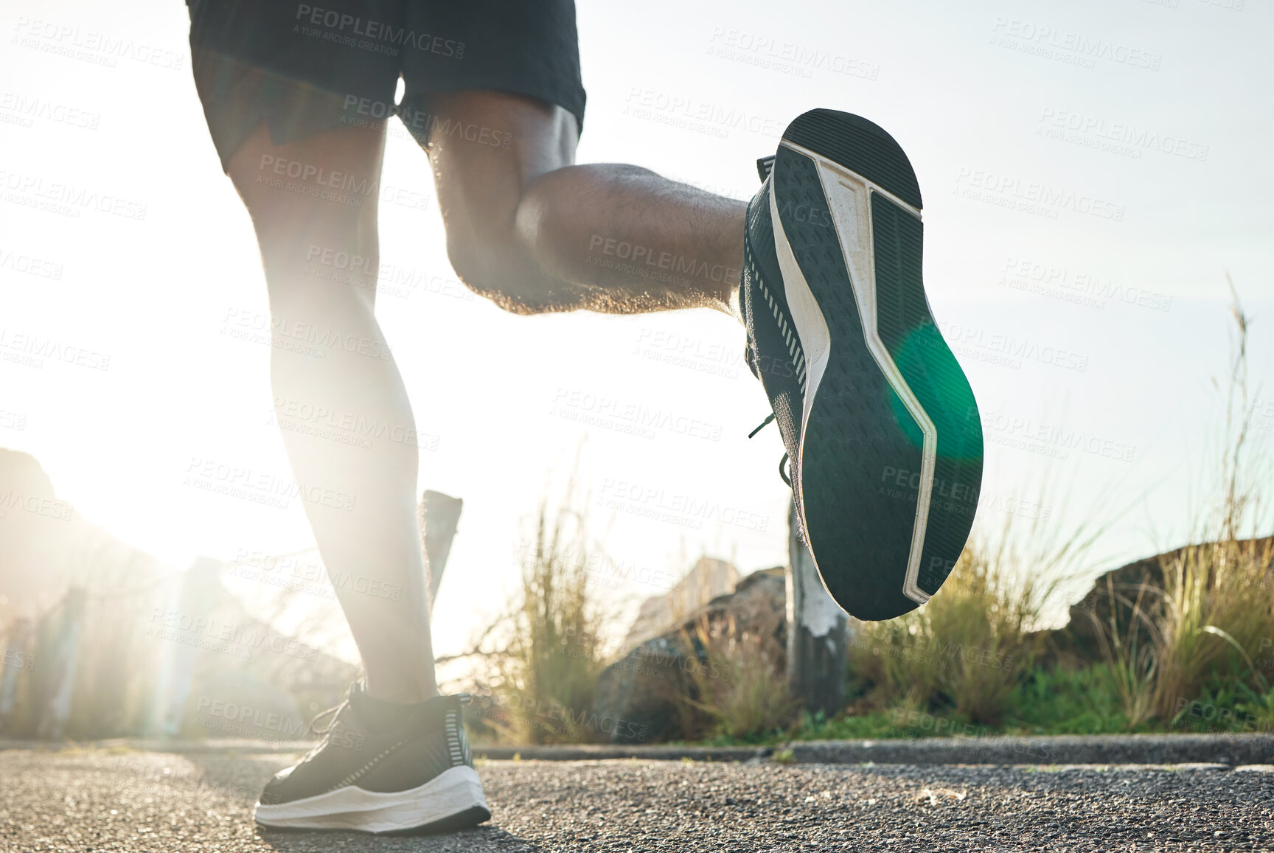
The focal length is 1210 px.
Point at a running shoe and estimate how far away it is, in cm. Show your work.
Position in the image: (859, 366)
Opposite edges: (813, 110), (901, 614)
Size in pixels = √((901 - 813)² + (614 - 110)²) = 512 px
True size ≈ 29.0 cm
Depth = focal length · true size / size in pixels = 1210 · 29.0 / 512 = 68.5 cm
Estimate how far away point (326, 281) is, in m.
0.895
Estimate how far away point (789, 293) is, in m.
0.702
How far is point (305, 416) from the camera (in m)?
0.873
